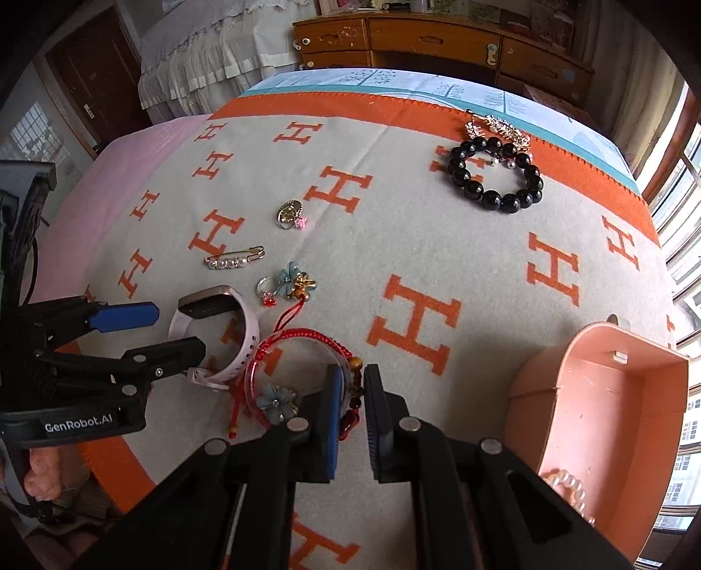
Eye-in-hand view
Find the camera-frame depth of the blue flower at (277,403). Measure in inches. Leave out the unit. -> 5
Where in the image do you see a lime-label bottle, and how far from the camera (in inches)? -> Lime-label bottle not found
